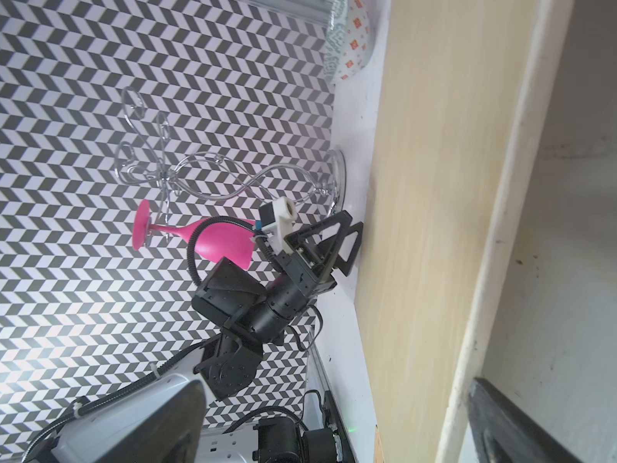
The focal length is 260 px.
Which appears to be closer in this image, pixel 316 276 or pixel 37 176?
pixel 316 276

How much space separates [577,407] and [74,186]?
744mm

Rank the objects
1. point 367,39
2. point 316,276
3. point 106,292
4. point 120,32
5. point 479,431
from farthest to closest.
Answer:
1. point 106,292
2. point 120,32
3. point 367,39
4. point 316,276
5. point 479,431

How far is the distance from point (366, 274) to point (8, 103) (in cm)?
69.0

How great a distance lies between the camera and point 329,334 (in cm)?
50.7

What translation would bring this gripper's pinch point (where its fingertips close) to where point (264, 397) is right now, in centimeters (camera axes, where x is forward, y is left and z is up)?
(66.9, 13.3, -40.8)

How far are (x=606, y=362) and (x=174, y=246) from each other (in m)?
0.65

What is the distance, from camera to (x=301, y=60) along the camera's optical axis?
1.920 ft

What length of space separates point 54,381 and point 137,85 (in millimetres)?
638

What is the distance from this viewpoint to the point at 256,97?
58.1 centimetres

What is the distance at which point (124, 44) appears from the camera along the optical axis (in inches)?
20.07

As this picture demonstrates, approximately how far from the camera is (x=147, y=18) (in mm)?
510

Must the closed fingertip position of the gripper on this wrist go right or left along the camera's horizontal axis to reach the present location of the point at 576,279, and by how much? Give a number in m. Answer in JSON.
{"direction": "right", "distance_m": 0.133}

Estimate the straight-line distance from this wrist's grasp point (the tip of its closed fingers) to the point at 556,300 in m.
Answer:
0.14

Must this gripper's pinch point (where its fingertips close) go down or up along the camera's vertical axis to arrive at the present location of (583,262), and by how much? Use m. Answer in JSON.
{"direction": "up", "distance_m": 0.039}

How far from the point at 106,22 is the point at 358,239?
0.59 m

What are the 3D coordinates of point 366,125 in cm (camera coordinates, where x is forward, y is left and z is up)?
(39.1, -8.9, 14.8)

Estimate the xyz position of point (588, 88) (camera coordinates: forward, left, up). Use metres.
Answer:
(0.125, -0.137, 0.066)

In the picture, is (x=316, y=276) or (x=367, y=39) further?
(x=367, y=39)

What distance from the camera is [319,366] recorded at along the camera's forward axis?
0.59 metres

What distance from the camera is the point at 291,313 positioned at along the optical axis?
1.083ft

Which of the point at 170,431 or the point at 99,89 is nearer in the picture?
the point at 170,431

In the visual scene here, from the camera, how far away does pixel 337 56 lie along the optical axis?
389 mm

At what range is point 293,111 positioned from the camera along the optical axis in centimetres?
60.3

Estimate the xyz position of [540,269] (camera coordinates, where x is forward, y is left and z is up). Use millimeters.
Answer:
(144, -132, -20)

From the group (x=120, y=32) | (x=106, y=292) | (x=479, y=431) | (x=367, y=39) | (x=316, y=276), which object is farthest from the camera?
(x=106, y=292)

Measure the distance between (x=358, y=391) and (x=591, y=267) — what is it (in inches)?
13.03
